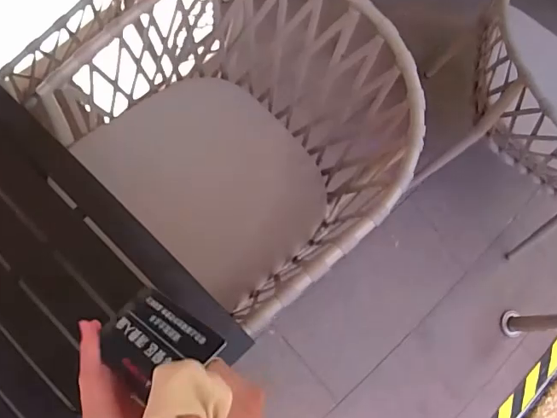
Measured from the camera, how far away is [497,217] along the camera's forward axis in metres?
1.691

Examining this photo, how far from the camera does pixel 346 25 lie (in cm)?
93.2

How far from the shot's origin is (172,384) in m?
0.398

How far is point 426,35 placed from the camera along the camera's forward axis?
71.39 inches

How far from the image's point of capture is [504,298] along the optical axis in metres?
1.618

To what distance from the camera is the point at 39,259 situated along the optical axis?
711mm
